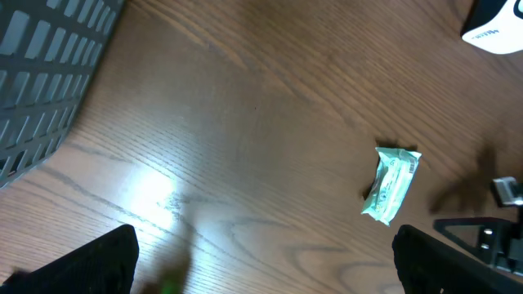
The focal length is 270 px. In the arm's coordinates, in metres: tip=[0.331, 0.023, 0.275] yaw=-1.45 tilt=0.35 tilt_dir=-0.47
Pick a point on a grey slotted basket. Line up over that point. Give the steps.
Grey slotted basket: at (55, 31)
Spot straight below the gripper: (222, 137)
Error right in the picture ≈ -0.125 m
Error up in the picture ≈ 0.100 m
Picture right, in the arm's axes = (cos(yaw), sin(yaw)) = (cos(-1.45), sin(-1.45)) = (0.121, -0.993)
Picture up, in the arm's axes = (-sin(yaw), cos(yaw)) = (0.993, 0.121)
Move = error right · picture right + error up · picture up = -0.125 · (0.121, -0.993) + 0.100 · (0.993, 0.121) = (0.084, 0.136) m
Target = tip + move = (0.331, 0.023) + (0.084, 0.136) = (0.415, 0.159) m
Length of the move = √(0.084² + 0.136²) = 0.160 m
Already lined up (within 0.02 m)? 0.160 ≥ 0.02, so no
